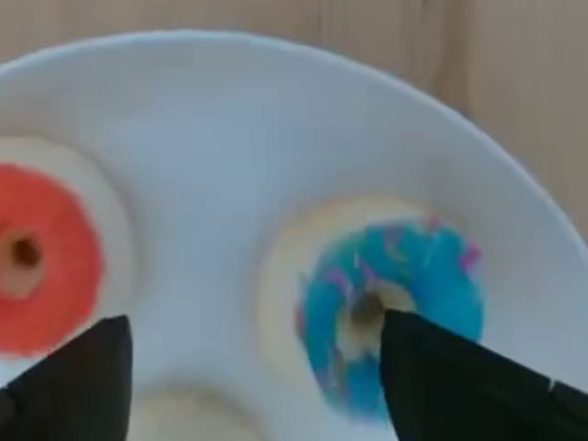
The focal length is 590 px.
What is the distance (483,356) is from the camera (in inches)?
3.46

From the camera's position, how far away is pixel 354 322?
0.140 metres

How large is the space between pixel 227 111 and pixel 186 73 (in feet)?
0.042

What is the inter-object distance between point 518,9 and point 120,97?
9.5 centimetres

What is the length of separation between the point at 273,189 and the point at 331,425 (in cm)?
6.5

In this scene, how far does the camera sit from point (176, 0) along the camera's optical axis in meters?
0.136

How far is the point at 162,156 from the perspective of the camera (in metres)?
0.133

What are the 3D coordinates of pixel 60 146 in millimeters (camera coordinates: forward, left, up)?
(124, 52, 17)

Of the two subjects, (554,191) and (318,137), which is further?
(554,191)

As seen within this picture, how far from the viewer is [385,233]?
0.447ft

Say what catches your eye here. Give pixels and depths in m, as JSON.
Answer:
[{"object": "white plate", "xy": [211, 93], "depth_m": 0.131}]

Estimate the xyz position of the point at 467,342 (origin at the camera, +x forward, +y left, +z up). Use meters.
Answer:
(0.094, -0.026, -0.018)

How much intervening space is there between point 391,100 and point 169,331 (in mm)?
76

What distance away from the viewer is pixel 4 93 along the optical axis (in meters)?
0.114

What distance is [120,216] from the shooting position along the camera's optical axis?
126 mm

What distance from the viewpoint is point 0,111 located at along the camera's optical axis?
0.115 metres

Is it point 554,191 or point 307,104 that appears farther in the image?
point 554,191

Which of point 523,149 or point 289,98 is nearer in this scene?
point 289,98
